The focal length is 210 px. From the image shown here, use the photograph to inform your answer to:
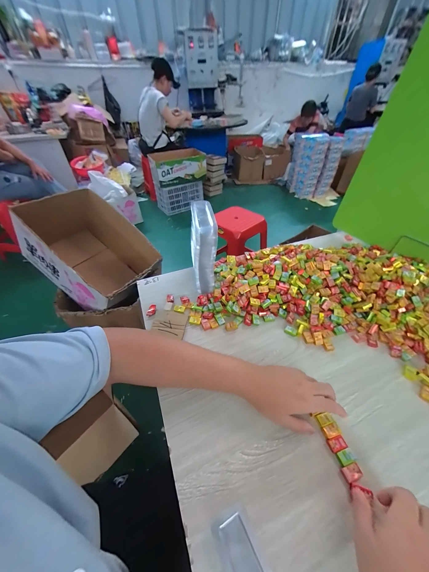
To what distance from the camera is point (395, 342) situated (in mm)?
455

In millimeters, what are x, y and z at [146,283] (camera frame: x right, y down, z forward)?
(-198, -7, 614)

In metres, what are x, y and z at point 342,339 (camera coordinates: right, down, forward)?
(0.290, 0.120, 0.478)

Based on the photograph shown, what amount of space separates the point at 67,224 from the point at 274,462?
4.182ft

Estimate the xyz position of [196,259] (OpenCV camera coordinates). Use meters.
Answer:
(-0.043, -0.064, 0.502)

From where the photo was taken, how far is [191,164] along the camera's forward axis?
2169 millimetres

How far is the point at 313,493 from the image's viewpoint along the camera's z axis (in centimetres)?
29.7

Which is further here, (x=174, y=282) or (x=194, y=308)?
(x=174, y=282)

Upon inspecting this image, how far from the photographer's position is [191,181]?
7.492ft

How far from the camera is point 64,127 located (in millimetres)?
1910

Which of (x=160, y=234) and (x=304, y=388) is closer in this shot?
(x=304, y=388)

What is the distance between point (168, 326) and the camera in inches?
19.42

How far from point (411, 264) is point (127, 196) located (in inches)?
83.53

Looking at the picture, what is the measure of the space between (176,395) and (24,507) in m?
0.223

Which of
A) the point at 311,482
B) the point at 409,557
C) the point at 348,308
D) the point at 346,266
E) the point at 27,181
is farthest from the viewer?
the point at 27,181

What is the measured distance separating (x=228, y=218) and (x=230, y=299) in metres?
0.904

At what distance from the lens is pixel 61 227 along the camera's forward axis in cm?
108.1

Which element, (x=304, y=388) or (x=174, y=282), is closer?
(x=304, y=388)

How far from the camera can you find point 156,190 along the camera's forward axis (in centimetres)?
238.1

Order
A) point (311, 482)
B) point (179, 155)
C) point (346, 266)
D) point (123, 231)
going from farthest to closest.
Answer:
point (179, 155), point (123, 231), point (346, 266), point (311, 482)

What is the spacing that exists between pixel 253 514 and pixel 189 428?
0.135 metres

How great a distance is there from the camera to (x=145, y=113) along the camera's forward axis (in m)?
1.925

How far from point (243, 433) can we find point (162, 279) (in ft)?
1.418
